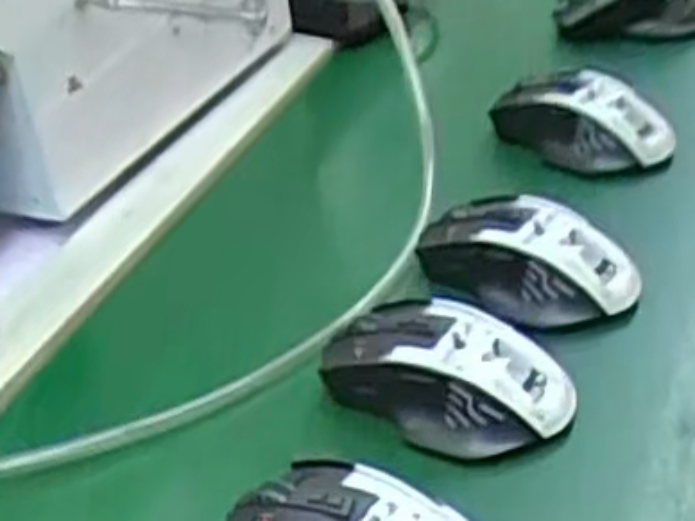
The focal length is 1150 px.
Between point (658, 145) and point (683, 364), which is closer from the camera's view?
point (683, 364)

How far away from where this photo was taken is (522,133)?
0.732 meters

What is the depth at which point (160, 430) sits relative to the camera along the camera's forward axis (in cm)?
53.1

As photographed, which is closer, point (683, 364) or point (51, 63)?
point (683, 364)

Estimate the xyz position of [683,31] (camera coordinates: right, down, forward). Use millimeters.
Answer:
(251, -171, 863)

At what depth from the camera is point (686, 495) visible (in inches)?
18.65

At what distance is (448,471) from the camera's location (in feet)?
1.589

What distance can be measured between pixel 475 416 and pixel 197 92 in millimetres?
473

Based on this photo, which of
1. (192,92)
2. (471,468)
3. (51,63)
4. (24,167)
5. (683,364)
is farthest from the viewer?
(192,92)

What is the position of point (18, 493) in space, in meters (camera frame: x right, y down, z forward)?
(-0.149, 0.105, 0.515)

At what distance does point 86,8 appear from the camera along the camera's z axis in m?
0.671

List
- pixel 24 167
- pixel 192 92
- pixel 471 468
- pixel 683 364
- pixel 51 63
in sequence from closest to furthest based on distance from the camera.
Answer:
pixel 471 468 → pixel 683 364 → pixel 24 167 → pixel 51 63 → pixel 192 92

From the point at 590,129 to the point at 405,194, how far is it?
0.476ft

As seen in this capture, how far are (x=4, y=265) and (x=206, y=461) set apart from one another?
8.91 inches

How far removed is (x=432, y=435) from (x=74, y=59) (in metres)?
0.395

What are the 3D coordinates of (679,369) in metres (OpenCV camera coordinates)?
(0.154, 0.051, 0.536)

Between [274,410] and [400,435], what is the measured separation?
0.223ft

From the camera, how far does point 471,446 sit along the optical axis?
49.8cm

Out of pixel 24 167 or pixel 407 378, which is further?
pixel 24 167

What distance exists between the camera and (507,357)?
51.6 cm

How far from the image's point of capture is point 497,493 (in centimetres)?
47.8

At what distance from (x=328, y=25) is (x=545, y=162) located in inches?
11.22

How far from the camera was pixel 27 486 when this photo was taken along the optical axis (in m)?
0.516
